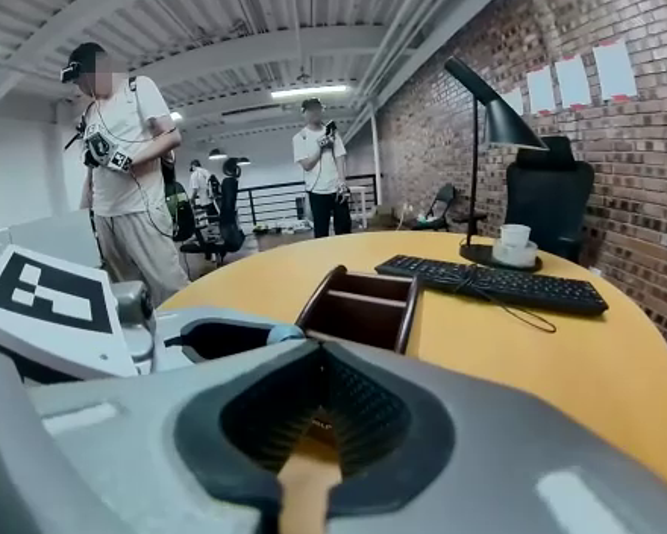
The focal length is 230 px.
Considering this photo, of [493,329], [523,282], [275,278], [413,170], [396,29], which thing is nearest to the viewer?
[493,329]

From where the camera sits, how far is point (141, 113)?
2.146 feet

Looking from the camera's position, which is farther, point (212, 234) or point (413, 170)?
point (413, 170)

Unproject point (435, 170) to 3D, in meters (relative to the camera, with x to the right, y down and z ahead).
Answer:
(1.366, -1.227, 2.707)

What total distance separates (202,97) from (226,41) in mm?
2020

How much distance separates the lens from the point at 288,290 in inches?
20.24

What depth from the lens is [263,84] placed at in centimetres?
336.7

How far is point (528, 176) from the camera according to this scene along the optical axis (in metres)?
1.048

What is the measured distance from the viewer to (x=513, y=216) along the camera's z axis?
120.1cm

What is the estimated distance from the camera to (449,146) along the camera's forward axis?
2.277 m

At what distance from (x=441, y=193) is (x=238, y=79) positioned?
12.790 feet

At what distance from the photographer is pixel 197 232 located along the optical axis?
188.2 centimetres

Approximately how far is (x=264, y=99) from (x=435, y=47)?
3322mm

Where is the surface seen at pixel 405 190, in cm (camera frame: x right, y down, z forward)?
(127.7, -131.2, 377.2)

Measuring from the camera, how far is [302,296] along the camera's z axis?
0.485 metres

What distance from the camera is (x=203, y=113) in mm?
3655

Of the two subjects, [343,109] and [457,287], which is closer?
[457,287]

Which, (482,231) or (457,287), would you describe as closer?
(457,287)

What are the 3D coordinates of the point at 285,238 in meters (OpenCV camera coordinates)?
(-0.861, -0.495, 4.051)

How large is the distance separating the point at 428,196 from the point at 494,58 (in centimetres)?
197.0

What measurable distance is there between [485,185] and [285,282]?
7.220 feet

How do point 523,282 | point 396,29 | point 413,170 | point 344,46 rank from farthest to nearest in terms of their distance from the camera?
point 413,170 → point 344,46 → point 396,29 → point 523,282

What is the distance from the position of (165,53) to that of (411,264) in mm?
3914
